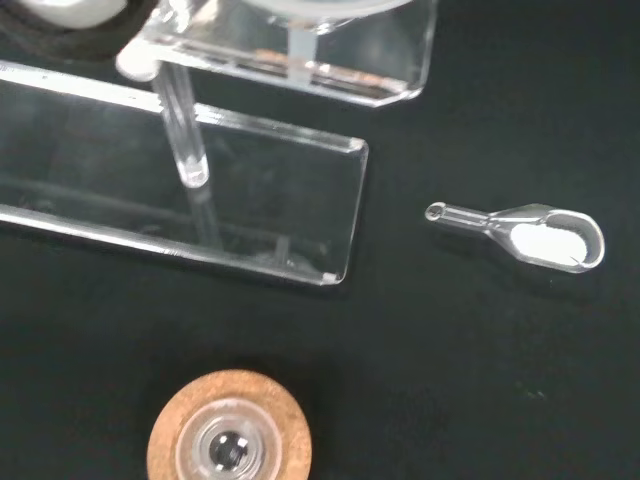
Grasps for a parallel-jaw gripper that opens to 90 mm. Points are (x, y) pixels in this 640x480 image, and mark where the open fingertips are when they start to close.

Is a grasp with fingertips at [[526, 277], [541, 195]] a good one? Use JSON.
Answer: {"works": true}

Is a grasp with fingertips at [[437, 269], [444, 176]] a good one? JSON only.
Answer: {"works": false, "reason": "off_balance"}

